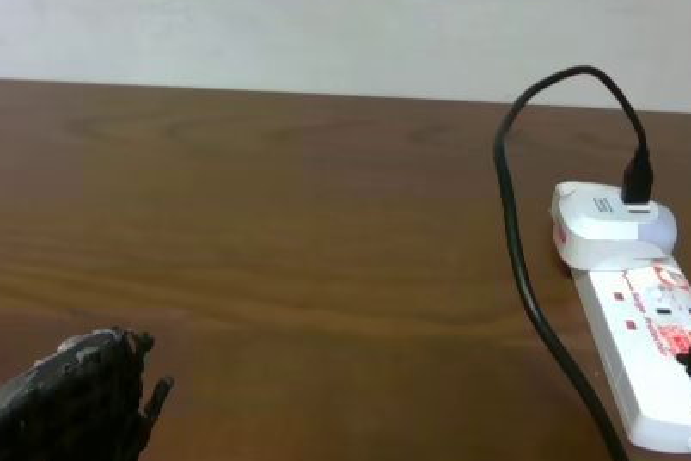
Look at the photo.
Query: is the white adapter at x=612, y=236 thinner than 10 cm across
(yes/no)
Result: Yes.
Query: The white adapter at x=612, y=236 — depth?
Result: 33.1 cm.
